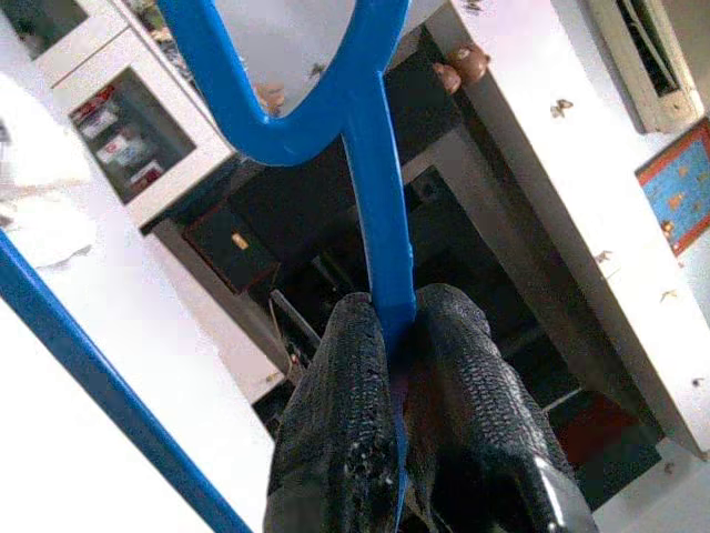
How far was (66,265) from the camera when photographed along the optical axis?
464mm

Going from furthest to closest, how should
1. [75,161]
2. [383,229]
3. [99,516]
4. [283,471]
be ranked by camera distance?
[75,161]
[99,516]
[383,229]
[283,471]

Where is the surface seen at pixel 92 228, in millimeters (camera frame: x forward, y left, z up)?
(502, 294, 39)

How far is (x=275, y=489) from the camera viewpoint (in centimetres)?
6.1

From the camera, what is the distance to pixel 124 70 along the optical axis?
3.761 ft

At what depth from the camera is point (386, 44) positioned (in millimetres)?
74

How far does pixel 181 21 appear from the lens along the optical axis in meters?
0.071

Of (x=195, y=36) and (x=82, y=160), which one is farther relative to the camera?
(x=82, y=160)

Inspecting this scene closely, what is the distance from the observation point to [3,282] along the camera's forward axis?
0.272ft

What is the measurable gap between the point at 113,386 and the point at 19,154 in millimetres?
299

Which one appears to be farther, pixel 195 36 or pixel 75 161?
pixel 75 161

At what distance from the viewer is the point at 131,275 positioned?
595 millimetres

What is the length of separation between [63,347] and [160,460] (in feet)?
0.116

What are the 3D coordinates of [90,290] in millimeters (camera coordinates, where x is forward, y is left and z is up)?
(475, 281, -29)

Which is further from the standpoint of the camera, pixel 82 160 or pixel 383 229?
pixel 82 160

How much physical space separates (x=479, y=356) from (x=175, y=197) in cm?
129.2

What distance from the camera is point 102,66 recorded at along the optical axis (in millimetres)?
1128

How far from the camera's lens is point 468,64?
1340mm

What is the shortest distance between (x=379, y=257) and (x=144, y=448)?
2.80 inches

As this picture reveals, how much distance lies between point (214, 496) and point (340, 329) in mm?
66

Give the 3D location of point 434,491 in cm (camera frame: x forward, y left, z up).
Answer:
(6.0, -1.1, -3.1)

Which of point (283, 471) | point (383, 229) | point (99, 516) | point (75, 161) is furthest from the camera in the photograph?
point (75, 161)
